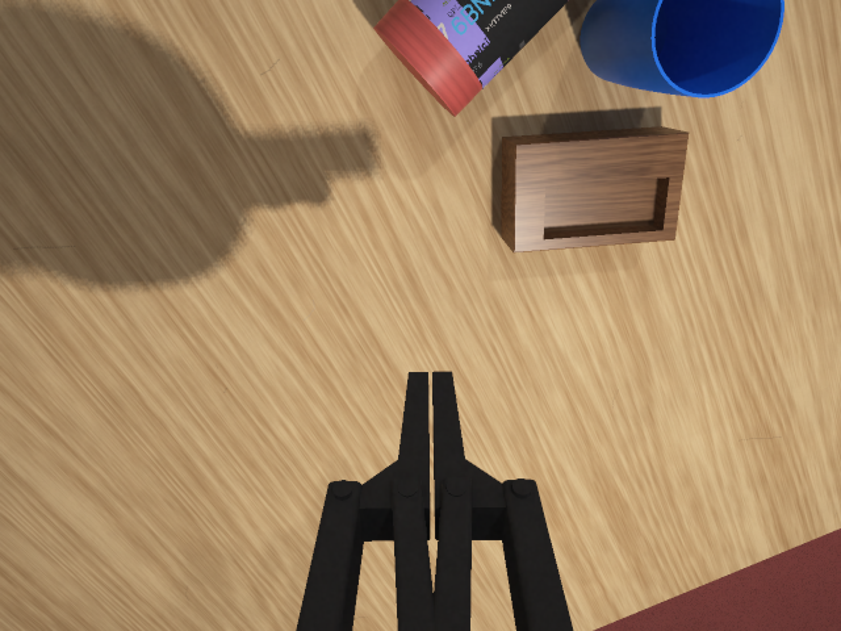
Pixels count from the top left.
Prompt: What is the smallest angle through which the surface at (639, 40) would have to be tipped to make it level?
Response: 90°.

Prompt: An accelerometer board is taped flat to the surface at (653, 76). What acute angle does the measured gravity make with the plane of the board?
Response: 0°.

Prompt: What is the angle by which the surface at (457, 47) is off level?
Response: 8°.

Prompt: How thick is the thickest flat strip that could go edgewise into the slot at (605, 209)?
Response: 2.4 centimeters.

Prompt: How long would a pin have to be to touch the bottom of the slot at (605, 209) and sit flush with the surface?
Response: 1.0 centimeters.

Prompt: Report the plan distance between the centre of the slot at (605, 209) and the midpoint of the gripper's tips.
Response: 9.3 centimeters.

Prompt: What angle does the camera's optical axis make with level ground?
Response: 66°.

